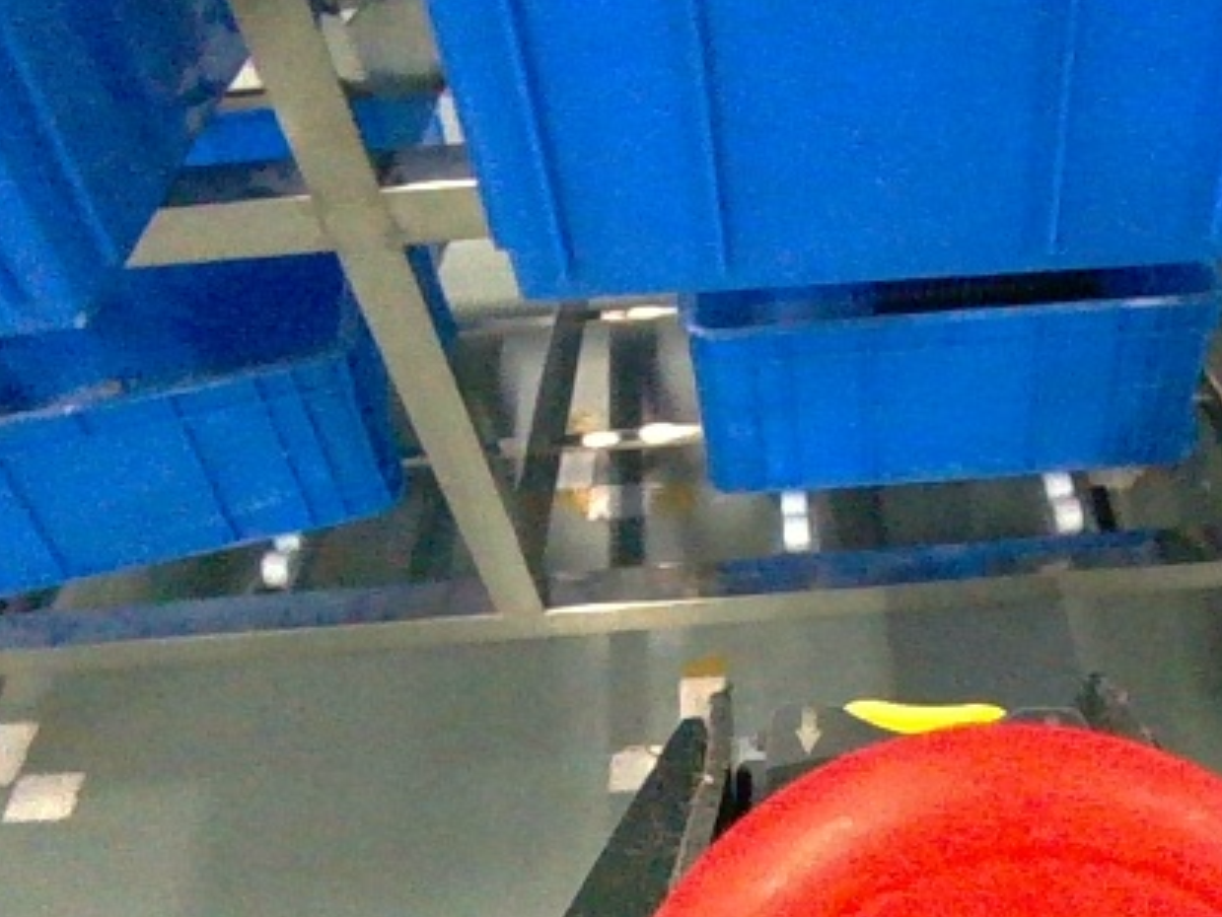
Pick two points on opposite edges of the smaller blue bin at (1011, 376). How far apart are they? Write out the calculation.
Actual size ~ 40.0 cm
Edge pixels: (700, 395), (1203, 365)
Size in pixels = sqrt((1203 - 700)**2 + (395 - 365)**2) = 504 px
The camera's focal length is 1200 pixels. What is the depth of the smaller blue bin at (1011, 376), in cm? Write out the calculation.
Distance = focal length * actual size / size in pixels = 1200 * 40.0 / 504 = 95.2 cm
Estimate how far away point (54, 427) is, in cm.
89.9
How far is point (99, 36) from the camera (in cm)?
55.1
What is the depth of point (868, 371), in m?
0.941
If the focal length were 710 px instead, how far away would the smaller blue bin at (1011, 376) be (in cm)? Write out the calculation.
Distance = focal length * actual size / size in pixels = 710 * 40.0 / 504 = 56.3 cm
